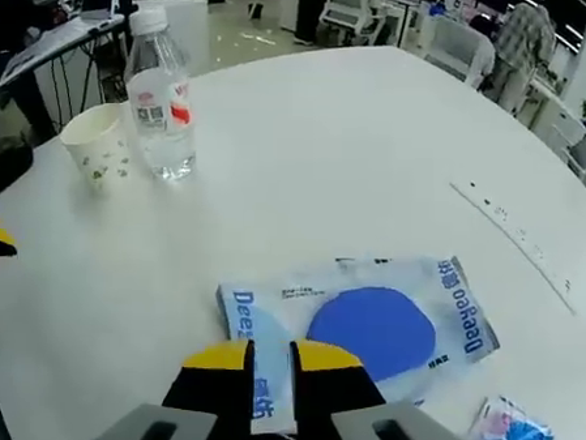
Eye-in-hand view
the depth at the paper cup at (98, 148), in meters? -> The paper cup at (98, 148) sits about 0.197 meters away.
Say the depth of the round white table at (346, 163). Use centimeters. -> The round white table at (346, 163) sits about 31.2 centimeters away.
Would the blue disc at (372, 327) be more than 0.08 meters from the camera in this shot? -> Yep
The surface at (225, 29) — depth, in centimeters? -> I'd estimate 335.8 centimeters.
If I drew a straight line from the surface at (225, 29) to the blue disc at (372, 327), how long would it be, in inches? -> 175.5 inches or so.
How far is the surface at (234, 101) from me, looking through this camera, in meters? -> Estimated at 0.380 meters.
